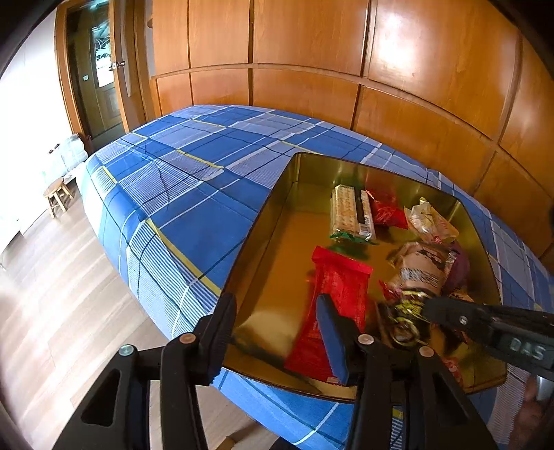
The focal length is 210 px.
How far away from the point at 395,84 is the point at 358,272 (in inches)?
19.57

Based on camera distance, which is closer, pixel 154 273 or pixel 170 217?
pixel 154 273

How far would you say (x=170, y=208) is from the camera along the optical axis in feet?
0.878

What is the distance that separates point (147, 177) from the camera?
0.328 m

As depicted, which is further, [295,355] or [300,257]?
[300,257]

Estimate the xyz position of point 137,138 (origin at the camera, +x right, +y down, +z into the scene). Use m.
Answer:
(-0.406, -0.304, 0.477)

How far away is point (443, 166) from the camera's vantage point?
1.315 ft

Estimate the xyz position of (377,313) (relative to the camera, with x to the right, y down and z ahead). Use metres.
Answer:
(0.098, 0.068, 0.178)

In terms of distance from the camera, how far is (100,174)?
36.0 centimetres

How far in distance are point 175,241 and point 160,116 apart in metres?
1.281

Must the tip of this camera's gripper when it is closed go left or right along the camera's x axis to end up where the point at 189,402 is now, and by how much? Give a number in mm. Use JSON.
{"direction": "left", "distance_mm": 24}

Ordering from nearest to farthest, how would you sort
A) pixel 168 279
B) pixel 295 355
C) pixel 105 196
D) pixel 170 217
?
pixel 295 355
pixel 168 279
pixel 170 217
pixel 105 196

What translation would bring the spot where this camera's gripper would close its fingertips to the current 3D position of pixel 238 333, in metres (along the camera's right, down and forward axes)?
(-0.031, 0.044, 0.038)

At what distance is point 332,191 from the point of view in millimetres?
303

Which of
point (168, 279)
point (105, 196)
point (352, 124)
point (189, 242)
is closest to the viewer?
point (168, 279)

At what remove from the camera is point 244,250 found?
172mm

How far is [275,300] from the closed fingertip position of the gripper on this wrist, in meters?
0.064

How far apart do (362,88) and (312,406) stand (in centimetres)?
63.9

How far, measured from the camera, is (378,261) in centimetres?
22.4

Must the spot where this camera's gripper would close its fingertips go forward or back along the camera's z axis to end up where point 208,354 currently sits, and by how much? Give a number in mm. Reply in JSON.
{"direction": "back", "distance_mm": 62}

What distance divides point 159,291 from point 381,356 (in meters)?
0.225

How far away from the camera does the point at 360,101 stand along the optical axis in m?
0.444

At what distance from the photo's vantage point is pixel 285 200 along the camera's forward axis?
281 millimetres

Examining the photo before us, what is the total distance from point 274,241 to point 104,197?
1.136 ft

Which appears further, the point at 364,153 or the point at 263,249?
the point at 364,153

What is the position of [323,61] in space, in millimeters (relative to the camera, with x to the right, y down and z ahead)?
(133, -493, 414)

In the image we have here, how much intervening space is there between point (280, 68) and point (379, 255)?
623mm
